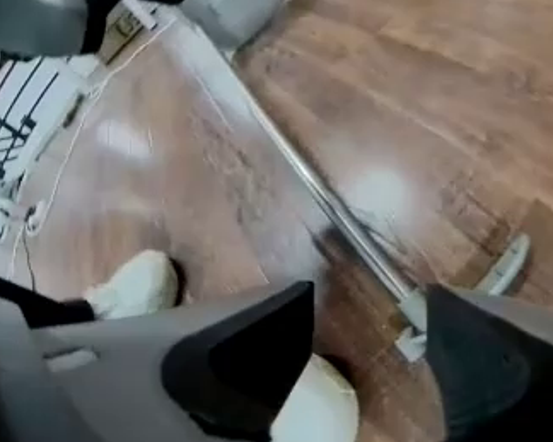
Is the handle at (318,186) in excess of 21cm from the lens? Yes
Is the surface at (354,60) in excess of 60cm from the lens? No
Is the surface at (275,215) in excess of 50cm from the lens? No
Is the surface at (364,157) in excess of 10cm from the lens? Yes
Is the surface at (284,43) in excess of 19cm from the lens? Yes
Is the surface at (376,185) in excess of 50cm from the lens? No
